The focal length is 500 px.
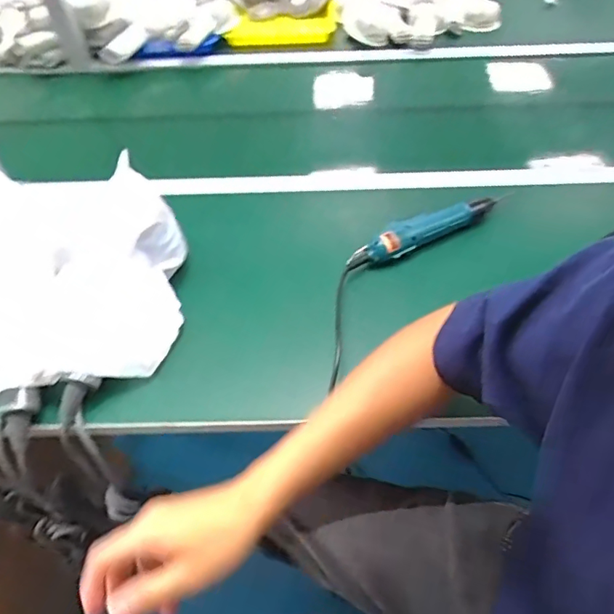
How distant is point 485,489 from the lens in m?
0.994

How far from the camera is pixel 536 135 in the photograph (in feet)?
3.020

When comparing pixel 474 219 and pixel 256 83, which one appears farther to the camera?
pixel 256 83

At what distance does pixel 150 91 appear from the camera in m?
1.123

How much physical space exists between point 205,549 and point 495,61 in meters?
1.098

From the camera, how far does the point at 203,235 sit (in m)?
0.823

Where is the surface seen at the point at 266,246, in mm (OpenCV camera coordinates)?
(-65, -99, 846)

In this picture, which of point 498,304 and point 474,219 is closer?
point 498,304

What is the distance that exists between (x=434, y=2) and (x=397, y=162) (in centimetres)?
42.1

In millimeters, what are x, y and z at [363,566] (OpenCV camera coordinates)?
(69, 315, 587)

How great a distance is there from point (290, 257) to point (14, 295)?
403 millimetres

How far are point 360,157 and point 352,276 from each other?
46.1 cm

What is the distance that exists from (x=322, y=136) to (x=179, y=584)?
823 millimetres

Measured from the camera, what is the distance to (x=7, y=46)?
3.571 feet

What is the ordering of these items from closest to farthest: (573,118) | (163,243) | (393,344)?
(393,344)
(163,243)
(573,118)

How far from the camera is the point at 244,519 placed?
1.287 ft

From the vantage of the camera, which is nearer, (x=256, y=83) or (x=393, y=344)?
(x=393, y=344)

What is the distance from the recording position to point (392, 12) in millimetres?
1103

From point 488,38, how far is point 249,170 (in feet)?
1.978

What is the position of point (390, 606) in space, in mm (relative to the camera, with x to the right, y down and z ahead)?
(97, 348, 558)

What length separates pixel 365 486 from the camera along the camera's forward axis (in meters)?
0.678

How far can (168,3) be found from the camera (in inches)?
44.03

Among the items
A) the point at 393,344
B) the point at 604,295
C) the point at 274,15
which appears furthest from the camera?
the point at 274,15
